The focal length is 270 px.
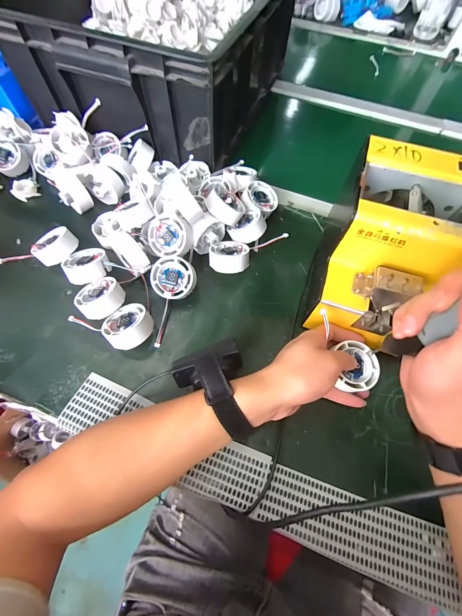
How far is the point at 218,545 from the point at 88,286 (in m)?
0.41

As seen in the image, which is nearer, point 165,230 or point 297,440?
point 297,440

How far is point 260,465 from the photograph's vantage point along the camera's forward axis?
276 mm

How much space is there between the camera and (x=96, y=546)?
848mm

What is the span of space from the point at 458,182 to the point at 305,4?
34.74 inches

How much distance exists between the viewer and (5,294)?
0.38m

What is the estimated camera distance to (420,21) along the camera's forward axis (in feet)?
2.37

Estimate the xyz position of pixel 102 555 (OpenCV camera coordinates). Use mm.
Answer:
(-404, 774, 840)

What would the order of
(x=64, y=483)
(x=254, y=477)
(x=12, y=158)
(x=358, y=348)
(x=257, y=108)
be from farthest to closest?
(x=257, y=108)
(x=12, y=158)
(x=358, y=348)
(x=254, y=477)
(x=64, y=483)

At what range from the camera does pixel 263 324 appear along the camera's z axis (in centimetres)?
34.8

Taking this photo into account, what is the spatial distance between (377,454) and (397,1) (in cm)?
120.8

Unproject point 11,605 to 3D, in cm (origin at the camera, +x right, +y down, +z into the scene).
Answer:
(-13.7, 18.6, 16.7)

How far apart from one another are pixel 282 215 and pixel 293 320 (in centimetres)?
18.2

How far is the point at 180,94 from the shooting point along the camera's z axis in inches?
14.66

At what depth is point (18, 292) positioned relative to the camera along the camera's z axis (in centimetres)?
38.9

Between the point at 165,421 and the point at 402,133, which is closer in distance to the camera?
the point at 165,421

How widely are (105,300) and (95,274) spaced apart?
54mm

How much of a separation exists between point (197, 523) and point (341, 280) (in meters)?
0.40

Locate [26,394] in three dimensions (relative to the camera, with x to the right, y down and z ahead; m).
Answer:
(-0.231, 0.098, 0.303)

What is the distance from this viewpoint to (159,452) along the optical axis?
223 millimetres

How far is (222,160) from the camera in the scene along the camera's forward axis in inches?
18.60

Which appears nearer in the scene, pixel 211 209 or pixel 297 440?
pixel 297 440

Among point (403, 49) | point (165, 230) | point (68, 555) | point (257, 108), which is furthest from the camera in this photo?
point (68, 555)
